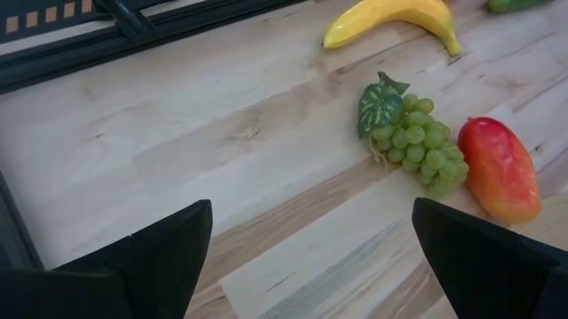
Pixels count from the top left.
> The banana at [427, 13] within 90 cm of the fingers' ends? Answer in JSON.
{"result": true}
